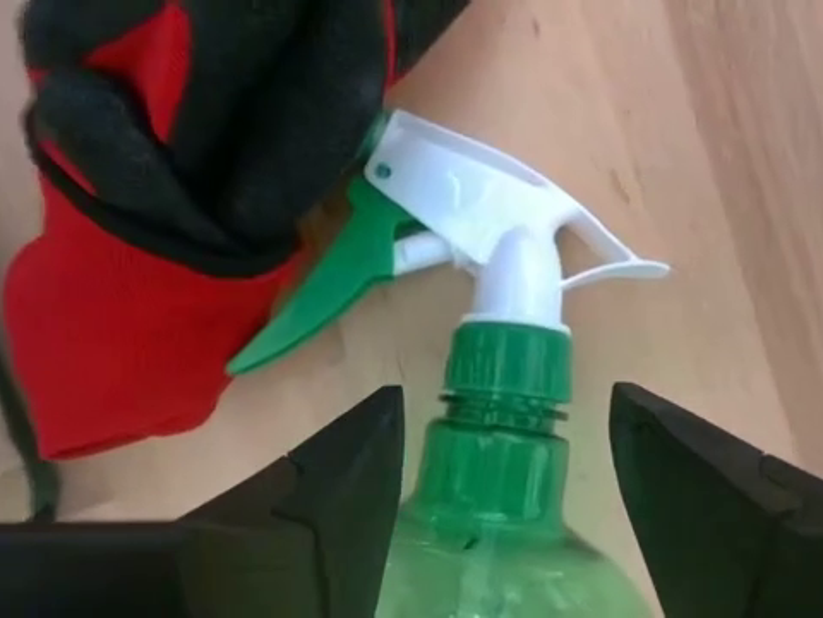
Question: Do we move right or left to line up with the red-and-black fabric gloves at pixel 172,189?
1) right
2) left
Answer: 2)

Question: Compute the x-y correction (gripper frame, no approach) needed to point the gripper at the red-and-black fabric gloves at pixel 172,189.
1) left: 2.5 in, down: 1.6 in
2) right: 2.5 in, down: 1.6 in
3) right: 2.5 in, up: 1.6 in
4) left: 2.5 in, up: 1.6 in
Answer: 4)

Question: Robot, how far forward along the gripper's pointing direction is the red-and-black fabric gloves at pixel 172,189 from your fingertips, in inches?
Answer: 0.3 in.

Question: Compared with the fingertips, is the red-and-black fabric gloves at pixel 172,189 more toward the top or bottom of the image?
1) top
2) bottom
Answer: 1)

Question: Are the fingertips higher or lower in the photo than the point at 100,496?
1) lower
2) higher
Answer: 2)

